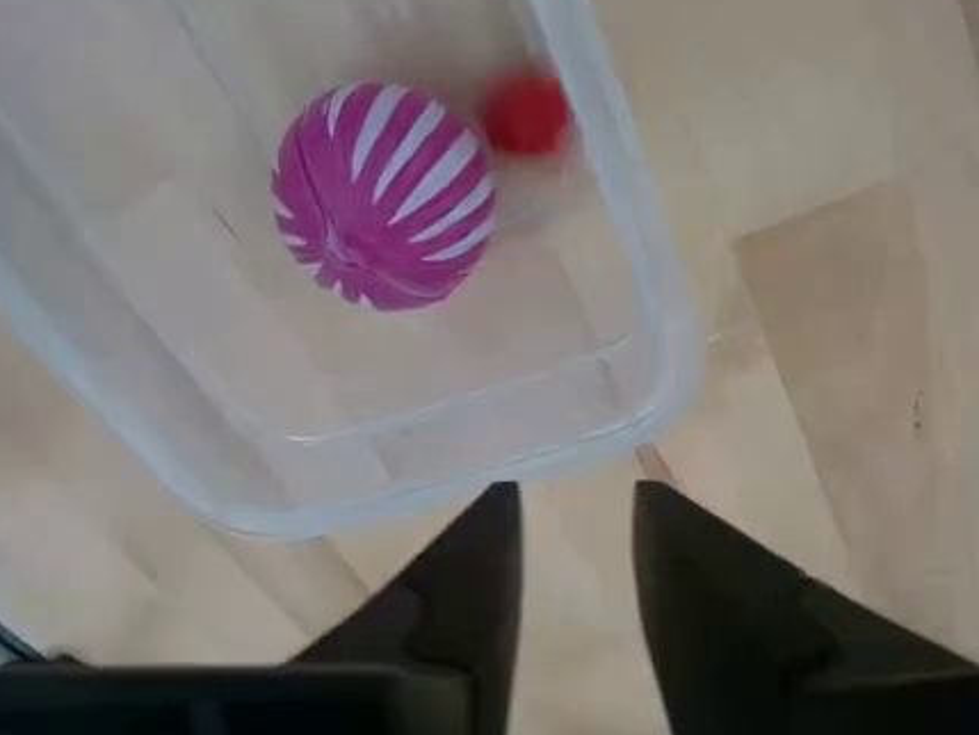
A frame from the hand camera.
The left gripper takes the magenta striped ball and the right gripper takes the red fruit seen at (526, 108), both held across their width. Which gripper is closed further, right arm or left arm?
right arm
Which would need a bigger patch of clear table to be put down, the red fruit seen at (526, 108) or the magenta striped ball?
the magenta striped ball
